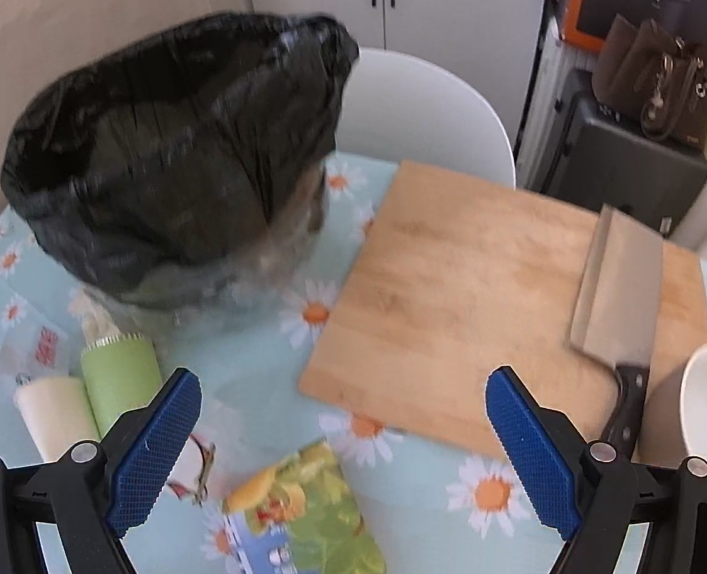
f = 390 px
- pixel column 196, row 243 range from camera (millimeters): 193
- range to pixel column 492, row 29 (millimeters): 937
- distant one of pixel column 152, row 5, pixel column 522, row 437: pixel column 152, row 5
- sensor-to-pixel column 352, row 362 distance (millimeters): 273
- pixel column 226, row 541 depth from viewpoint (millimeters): 219
